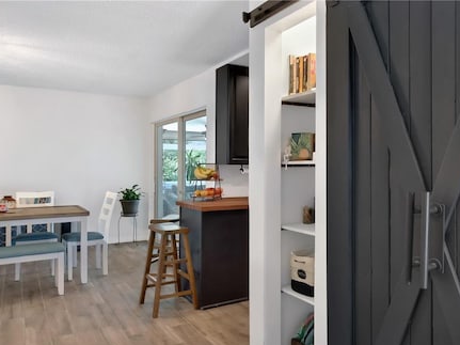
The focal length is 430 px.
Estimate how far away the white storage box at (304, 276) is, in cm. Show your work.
Opposite edges: (302, 249), (302, 294)
True size ~ 25.1 cm
Size in the image = 294 - 249 = 45 px
Distance from the camera = focal length * true size / size in the image = 430 * 25.1 / 45 = 239.8 cm
